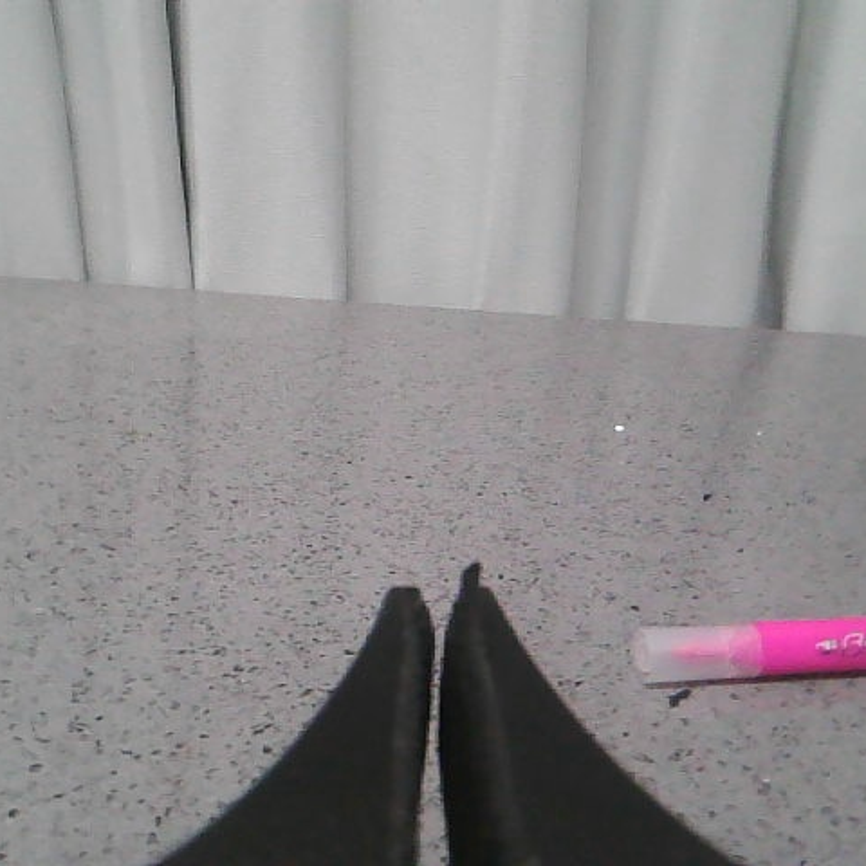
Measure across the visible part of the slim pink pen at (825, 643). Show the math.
Real size ≈ 1.5 cm
Endpoints: (824, 619), (827, 671)
Size in pixels = √((827 - 824)² + (671 - 619)²) = 52 px
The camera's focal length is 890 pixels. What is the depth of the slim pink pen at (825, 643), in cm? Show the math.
Depth = focal length × real size / size in pixels = 890 × 1.5 / 52 = 25.7 cm
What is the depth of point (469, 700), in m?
0.086
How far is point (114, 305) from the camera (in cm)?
57.9
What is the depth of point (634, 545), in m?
0.337
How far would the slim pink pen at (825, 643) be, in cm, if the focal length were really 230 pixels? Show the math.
Depth = focal length × real size / size in pixels = 230 × 1.5 / 52 = 6.6 cm
